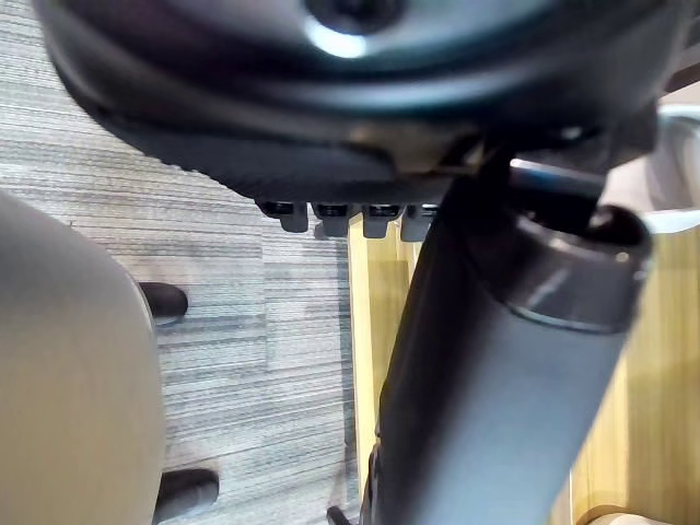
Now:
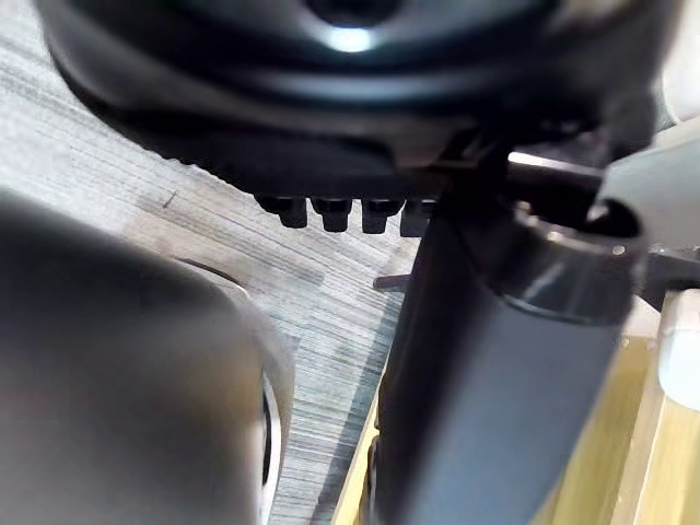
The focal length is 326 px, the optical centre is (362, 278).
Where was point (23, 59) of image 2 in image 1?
out of view
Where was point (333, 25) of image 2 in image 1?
moved
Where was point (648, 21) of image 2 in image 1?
on the gripper
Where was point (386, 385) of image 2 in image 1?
on the gripper
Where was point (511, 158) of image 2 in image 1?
moved
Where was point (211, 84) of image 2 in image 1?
on the gripper
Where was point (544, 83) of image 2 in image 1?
on the gripper
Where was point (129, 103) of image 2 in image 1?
on the gripper
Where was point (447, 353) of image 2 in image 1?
on the gripper
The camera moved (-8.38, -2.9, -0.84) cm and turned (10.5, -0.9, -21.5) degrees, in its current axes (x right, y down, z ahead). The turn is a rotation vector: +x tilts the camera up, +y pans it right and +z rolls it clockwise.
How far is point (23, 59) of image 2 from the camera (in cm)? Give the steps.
Match in image 1: out of view, so can't triangulate
Depth by eye ≈ 39.6 cm
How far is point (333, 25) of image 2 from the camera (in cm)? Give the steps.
Match in image 1: it moved, so can't triangulate
Depth by eye ≈ 3.7 cm
